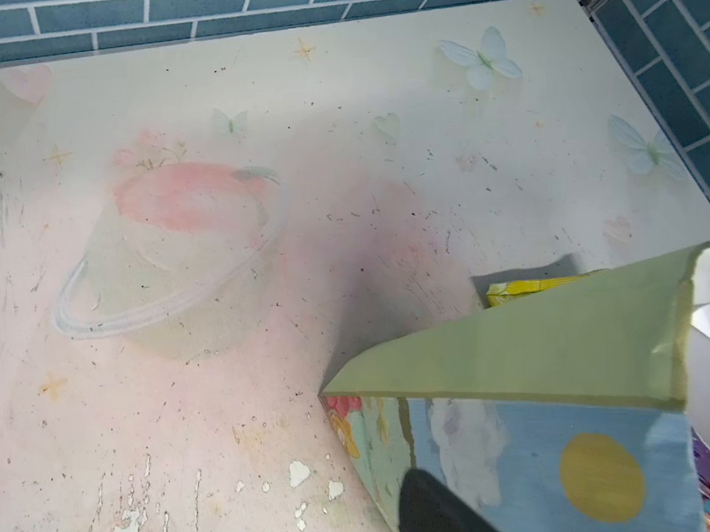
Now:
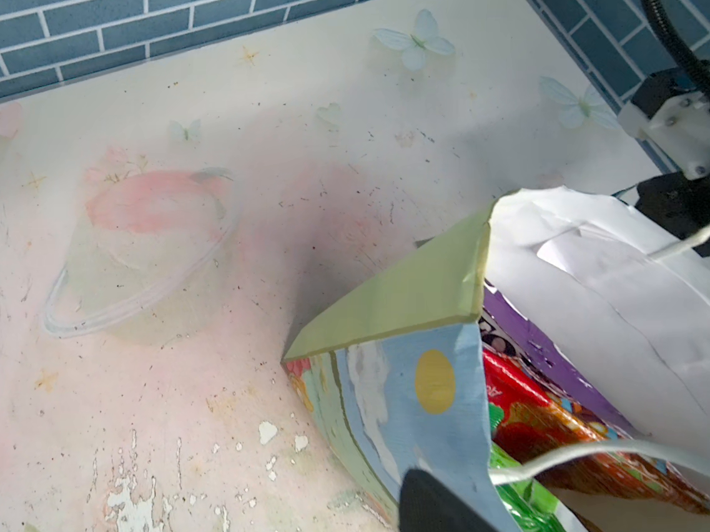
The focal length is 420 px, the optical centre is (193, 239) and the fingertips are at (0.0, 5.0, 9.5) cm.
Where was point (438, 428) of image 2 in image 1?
out of view
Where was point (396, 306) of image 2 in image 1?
[516, 362]
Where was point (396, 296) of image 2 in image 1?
[512, 350]
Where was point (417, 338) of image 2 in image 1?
[567, 413]
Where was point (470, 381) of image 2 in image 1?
[675, 492]
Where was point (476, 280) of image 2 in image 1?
[674, 353]
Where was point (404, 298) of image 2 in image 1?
[530, 355]
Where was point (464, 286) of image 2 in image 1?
[656, 360]
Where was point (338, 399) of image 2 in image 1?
[407, 457]
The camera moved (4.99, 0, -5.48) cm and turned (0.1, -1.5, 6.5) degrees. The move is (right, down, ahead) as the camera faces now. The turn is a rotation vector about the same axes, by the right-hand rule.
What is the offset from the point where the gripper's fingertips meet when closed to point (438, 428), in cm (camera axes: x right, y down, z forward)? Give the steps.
Match in image 1: out of view, so can't triangulate
Depth by eye ~ 20.6 cm
Right of the camera ~ 12.1 cm
Down from the camera ~ 8.6 cm
From the fingertips = (right, down, depth) - fingertips = (12.1, 8.6, 20.6) - (0.0, 5.0, 9.5) = (12.1, 3.6, 11.1) cm
Would the fingertips close on that exact spot? no
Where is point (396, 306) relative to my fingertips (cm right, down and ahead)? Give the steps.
Match in image 1: (516, 362)
Lens distortion: small
With the camera's turn undone = (516, 362) rotated by (-0.1, 1.5, -6.5) degrees = (546, 327)
Disparity in x = 546 - 396 = 150 px
Pixels from centre = 546 - 193 = 353 px
Depth = (focal length * move right - pixels from centre * move ahead) / disparity = (420 * 4.99 - 353 * (-5.48)) / 150 = (2095.8 - (-1934.44)) / 150 = 4030.24 / 150 = 26.9 cm
Right of the camera ~ 13.1 cm
Down from the camera ~ 4.0 cm
From the fingertips = (right, down, depth) - fingertips = (13.1, 4.0, 26.9) - (0.0, 5.0, 9.5) = (13.1, -1.0, 17.4) cm
Would the fingertips close on that exact spot? no
